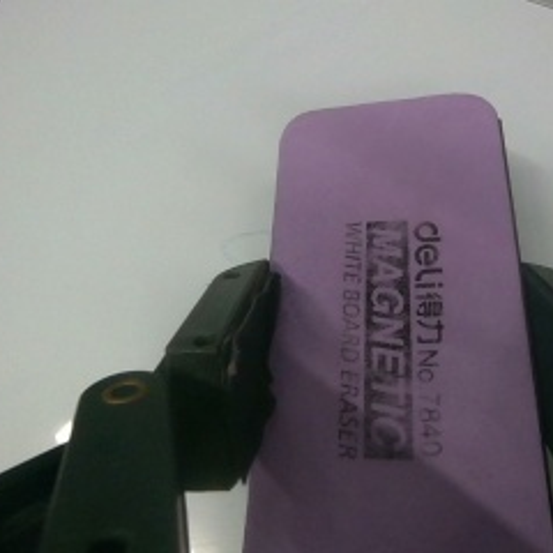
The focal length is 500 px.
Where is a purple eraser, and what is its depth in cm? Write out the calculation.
Location: (399, 466)
Opposite edges: (277, 323), (524, 323)
Apparent size = 524 − 277 = 247 px
Actual size ≈ 4.2 cm
Distance = focal length × actual size ÷ apparent size = 500 × 4.2 ÷ 247 = 8.5 cm
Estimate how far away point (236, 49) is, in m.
0.175
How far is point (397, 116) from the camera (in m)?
0.099
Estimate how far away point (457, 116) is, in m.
0.097
